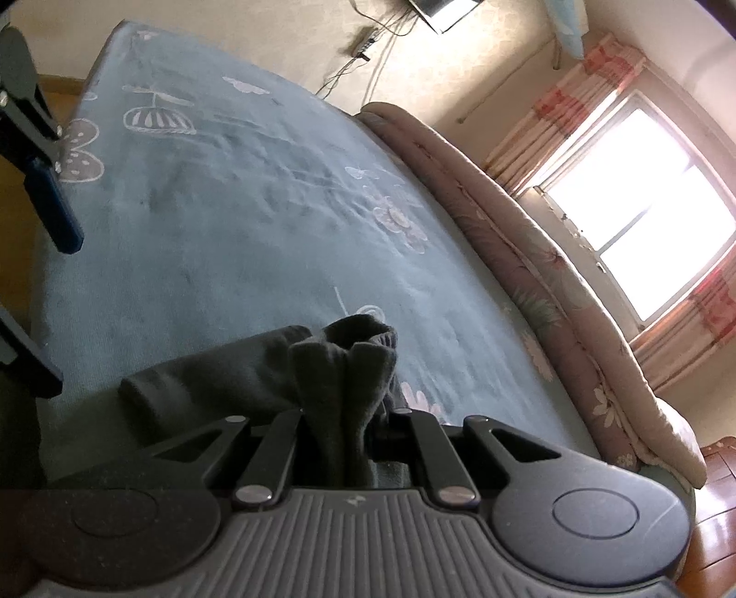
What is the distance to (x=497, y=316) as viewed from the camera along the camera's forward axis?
71.2cm

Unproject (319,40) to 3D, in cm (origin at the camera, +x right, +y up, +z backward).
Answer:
(-19.4, 132.8, -125.7)

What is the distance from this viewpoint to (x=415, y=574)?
39 millimetres

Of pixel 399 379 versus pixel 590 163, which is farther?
pixel 590 163

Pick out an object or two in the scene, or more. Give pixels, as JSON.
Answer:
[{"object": "window", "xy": [644, 207]}]

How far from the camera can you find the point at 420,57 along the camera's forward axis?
158.6 cm

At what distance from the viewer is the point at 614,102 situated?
1.71 m

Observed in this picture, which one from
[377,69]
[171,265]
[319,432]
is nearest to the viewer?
[319,432]

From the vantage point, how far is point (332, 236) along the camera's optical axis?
0.42m

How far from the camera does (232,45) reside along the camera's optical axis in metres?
1.08

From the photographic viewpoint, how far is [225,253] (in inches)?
11.04

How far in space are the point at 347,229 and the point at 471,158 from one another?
7.850 ft

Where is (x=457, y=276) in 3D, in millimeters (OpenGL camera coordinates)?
(202, 81, -681)

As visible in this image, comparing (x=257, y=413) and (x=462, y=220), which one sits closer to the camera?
(x=257, y=413)

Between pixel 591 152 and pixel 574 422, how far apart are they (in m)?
2.34

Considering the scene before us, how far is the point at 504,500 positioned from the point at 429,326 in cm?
40.8

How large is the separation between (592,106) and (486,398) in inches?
101.95

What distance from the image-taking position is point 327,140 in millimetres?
700
